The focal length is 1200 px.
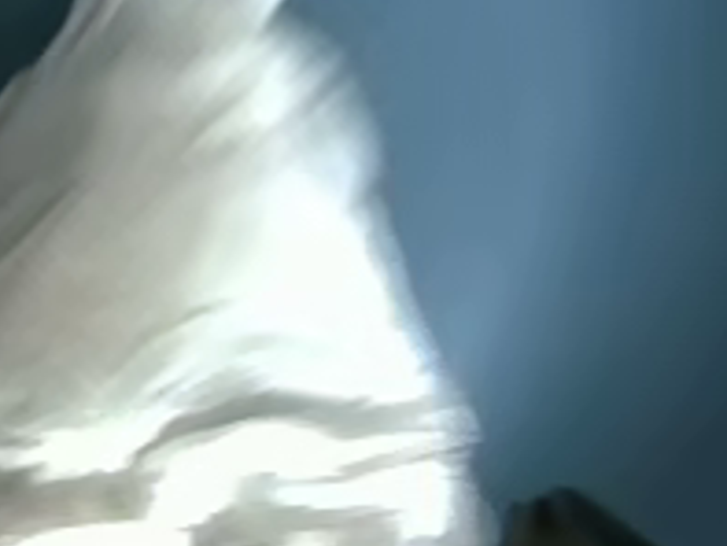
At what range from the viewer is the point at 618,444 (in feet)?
0.574

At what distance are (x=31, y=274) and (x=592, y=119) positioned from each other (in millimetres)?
83

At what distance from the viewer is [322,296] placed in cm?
16.8

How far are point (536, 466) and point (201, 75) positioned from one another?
0.073 metres

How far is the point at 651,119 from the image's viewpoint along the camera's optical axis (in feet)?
0.575

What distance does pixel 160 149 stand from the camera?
0.518ft

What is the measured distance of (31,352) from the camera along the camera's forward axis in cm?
15.0

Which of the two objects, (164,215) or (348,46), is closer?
(164,215)

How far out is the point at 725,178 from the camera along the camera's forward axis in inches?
6.70

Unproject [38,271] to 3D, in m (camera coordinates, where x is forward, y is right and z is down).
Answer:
(0.152, -0.042, 0.000)

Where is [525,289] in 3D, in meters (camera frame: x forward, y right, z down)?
(0.183, 0.023, 0.002)

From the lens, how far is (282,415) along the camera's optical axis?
6.39 inches

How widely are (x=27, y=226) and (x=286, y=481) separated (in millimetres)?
47

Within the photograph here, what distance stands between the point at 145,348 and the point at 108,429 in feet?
0.037

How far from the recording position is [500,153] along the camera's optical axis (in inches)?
7.21

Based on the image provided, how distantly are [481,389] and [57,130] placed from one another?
73 mm

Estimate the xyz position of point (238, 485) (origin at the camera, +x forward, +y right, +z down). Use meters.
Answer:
(0.157, -0.017, 0.027)

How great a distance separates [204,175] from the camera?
0.524 feet

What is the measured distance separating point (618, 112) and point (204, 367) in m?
0.070

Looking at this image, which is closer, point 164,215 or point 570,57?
point 164,215
